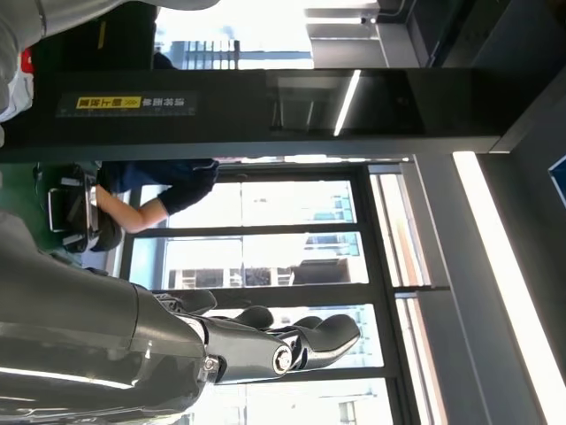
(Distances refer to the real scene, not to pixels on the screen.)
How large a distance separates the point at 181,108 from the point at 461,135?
399 mm

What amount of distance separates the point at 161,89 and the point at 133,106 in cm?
4.9

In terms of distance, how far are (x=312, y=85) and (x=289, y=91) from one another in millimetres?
38

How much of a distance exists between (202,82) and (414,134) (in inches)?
12.51

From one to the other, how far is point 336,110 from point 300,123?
0.061 m

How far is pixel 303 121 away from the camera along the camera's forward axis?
21.70 inches

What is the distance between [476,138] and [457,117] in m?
0.041

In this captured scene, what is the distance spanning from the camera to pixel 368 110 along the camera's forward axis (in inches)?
22.48

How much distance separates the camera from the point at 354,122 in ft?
1.833

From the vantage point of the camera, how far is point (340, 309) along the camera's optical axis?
284.0cm

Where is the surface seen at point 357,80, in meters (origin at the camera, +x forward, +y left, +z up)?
(0.596, -0.114, 0.203)

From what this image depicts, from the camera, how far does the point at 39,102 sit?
1.789ft

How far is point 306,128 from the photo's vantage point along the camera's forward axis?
0.546 m

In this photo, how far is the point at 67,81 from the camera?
1.853ft

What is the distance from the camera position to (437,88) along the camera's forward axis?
1.958ft

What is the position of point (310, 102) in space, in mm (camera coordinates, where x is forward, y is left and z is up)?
(569, -40, 163)

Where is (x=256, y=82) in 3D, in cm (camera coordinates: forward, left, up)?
(57.4, 4.0, 19.5)

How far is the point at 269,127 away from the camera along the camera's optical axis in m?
0.541
